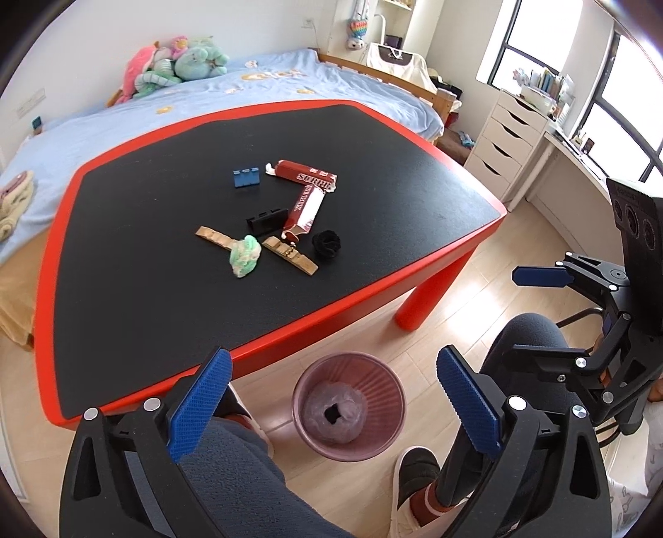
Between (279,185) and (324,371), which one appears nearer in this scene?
(279,185)

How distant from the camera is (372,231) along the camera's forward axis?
27.5 centimetres

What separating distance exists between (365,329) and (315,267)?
0.528 meters

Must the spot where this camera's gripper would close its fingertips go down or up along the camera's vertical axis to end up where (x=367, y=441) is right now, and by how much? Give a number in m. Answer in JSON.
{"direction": "down", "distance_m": 0.306}

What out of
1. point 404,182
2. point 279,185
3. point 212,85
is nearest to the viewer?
point 279,185

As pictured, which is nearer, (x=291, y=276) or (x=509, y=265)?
(x=291, y=276)

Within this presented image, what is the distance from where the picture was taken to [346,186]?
316 millimetres

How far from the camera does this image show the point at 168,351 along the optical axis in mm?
167

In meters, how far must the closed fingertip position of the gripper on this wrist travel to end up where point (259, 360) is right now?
0.096

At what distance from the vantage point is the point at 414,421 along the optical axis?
1.928 ft

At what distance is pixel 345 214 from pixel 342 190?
0.155 feet

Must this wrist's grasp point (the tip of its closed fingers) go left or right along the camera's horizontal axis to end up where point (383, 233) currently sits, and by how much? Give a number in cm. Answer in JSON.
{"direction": "right", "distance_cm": 5.4}

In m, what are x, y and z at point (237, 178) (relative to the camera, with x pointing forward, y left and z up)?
(0.278, 0.119, 0.125)

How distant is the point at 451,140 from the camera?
158.3 cm

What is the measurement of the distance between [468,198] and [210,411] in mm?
431

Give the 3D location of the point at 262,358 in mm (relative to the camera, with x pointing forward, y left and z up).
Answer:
(198, 60, -64)

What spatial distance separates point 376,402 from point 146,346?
19.51 inches

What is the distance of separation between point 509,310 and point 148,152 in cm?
122.5

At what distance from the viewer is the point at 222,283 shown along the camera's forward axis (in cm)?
21.1

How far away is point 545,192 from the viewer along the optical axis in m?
1.376

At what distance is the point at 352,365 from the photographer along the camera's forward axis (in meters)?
0.505

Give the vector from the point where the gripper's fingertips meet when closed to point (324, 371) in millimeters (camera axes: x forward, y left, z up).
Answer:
(384, 22, -157)

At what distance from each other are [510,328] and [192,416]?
363 mm

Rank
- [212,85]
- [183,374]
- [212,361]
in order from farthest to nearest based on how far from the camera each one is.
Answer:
[212,85] → [183,374] → [212,361]

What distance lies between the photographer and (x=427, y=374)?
672 mm

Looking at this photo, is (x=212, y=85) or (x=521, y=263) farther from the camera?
(x=521, y=263)

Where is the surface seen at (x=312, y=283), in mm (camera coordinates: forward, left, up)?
(226, 20, -2)
